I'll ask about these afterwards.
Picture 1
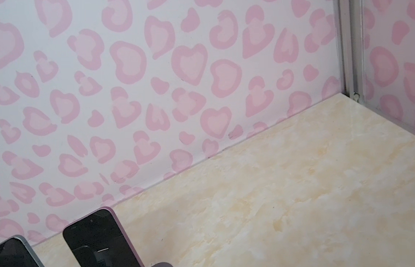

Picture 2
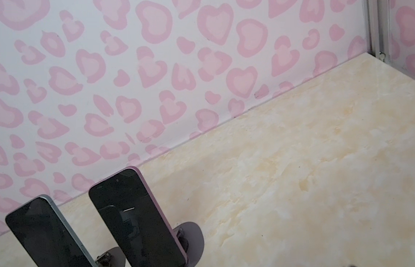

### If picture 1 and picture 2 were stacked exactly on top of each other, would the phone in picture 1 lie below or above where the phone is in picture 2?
Below

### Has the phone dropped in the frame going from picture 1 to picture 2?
No

